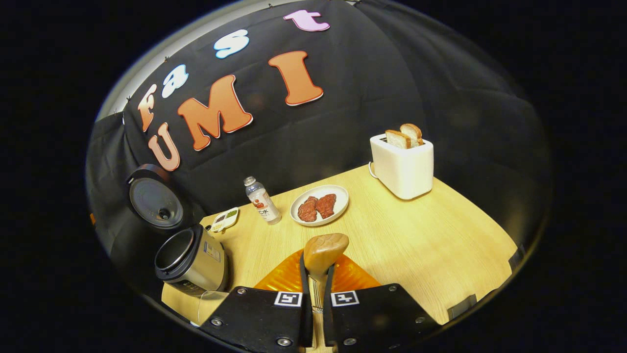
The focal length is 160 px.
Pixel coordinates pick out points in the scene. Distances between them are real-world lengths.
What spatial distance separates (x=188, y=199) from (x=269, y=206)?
0.735 meters

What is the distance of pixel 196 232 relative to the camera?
1.012ft

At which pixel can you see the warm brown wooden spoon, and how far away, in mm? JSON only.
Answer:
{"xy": [325, 249], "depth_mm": 101}

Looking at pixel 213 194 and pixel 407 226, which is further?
pixel 213 194

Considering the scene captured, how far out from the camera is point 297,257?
11.9 cm

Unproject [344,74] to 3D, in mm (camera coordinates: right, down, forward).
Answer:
(123, -510, 520)

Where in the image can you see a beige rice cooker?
[193,260]

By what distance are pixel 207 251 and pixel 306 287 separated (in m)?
0.358

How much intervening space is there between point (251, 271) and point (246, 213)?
0.386 metres

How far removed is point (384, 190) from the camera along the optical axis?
1.566 ft

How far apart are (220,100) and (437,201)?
35.94 inches

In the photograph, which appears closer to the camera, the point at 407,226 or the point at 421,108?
the point at 407,226

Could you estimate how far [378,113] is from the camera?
610 millimetres

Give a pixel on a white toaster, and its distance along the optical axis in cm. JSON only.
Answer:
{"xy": [402, 164], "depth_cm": 33.5}

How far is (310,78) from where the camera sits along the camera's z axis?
525 millimetres

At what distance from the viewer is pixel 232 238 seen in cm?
51.0

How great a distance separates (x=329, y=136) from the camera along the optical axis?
26.03 inches

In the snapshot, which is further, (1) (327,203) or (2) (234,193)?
(2) (234,193)

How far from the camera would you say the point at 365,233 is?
0.350 meters

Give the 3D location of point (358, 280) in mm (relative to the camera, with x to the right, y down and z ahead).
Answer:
(29, 77, 83)
